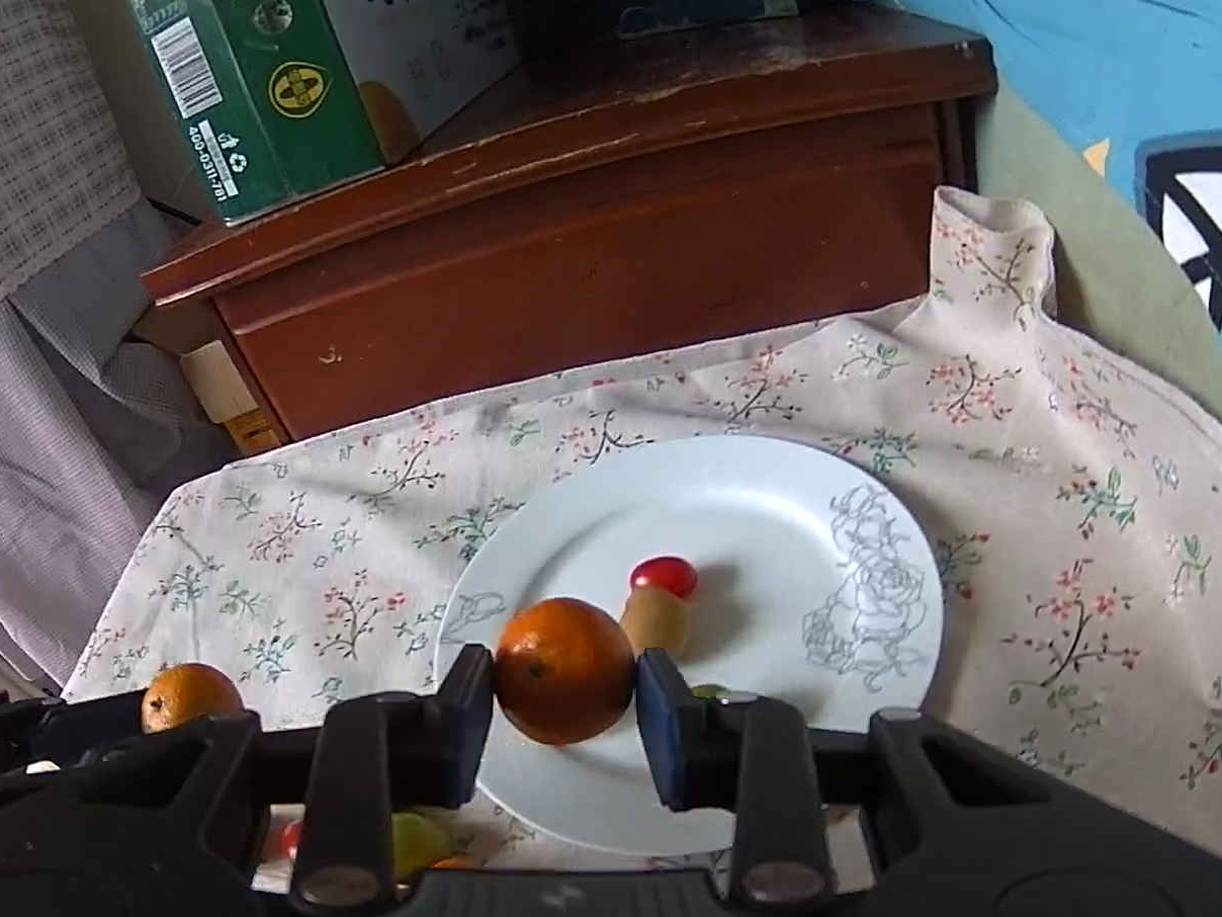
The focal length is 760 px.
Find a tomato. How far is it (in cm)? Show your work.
Pixel: (674, 575)
Edges: (635, 568), (697, 581)
Size in pixels = √((697 - 635)² + (581 - 568)²) = 63 px
Physical size ≈ 2.6 cm
Depth = focal length · physical size / size in pixels = 760 · 2.6 / 63 = 31.4 cm
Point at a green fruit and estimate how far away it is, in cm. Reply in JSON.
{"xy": [421, 840], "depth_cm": 24.0}
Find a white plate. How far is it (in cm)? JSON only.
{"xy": [820, 589], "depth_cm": 28.6}
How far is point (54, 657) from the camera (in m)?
0.623
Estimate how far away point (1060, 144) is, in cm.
24.2
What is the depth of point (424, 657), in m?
0.328
